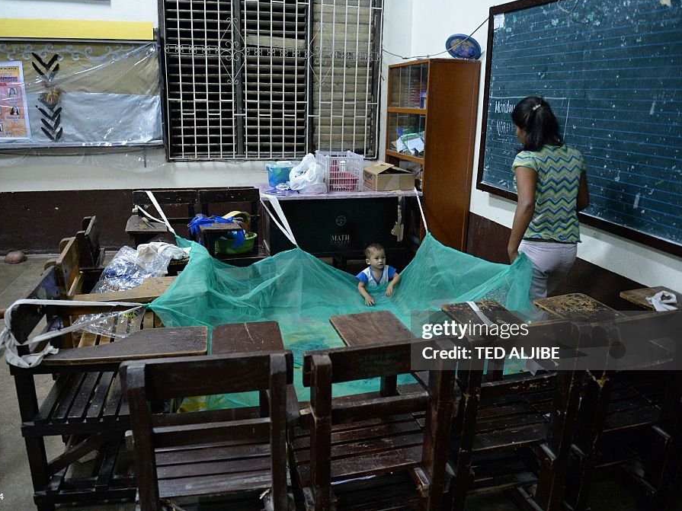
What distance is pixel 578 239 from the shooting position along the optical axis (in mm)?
2755

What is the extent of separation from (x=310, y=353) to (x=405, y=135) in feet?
12.3

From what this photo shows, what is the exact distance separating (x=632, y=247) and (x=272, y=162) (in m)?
3.66

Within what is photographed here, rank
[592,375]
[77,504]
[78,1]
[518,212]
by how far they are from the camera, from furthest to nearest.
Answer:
1. [78,1]
2. [518,212]
3. [77,504]
4. [592,375]

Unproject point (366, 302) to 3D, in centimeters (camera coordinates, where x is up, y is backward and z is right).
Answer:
(-32, -359, 17)

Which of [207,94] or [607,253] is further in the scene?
[207,94]

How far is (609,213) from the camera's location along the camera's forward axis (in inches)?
118

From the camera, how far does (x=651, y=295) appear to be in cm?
250

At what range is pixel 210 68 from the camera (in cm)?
520

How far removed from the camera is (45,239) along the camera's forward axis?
17.5 feet

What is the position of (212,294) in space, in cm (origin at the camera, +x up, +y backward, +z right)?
(-20, -282, -68)

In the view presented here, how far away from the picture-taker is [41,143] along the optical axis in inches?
199

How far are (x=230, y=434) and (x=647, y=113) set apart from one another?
2.53m

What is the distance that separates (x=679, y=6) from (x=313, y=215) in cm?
280

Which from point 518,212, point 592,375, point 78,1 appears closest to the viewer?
point 592,375

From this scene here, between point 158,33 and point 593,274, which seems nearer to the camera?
point 593,274

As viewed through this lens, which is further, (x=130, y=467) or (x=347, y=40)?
(x=347, y=40)

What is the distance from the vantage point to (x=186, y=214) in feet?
18.1

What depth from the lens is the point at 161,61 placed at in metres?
5.04

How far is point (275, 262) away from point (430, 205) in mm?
1728

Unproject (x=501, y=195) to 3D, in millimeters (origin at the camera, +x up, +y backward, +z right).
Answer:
(446, -3997, 1190)

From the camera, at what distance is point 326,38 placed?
5413 millimetres

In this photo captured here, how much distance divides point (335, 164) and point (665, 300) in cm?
283
